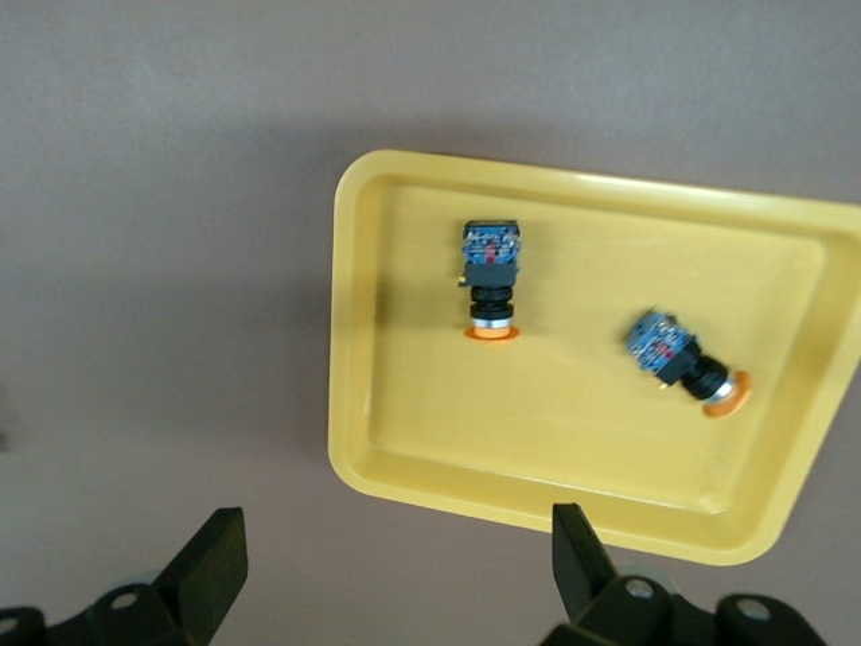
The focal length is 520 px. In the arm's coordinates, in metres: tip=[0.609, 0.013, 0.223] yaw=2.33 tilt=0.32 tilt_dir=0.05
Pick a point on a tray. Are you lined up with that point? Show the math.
Tray: pixel (579, 431)
Where the gripper would land: (474, 317)
Error right in the picture ≈ 0.076 m
Error up in the picture ≈ -0.097 m
Picture right, in the arm's axes = (cos(yaw), sin(yaw)) = (cos(2.33), sin(2.33)) = (-0.688, 0.725)
Picture up, in the arm's axes = (-sin(yaw), cos(yaw)) = (-0.725, -0.688)
Move = error right × picture right + error up × picture up = 0.076 × (-0.688, 0.725) + (-0.097) × (-0.725, -0.688) = (0.018, 0.122) m
New position = tip + move = (0.609, 0.013) + (0.018, 0.122) = (0.627, 0.135) m
Length of the move = √(0.018² + 0.122²) = 0.123 m
Lined up (within 0.02 m)? 0.123 ≥ 0.02, so no
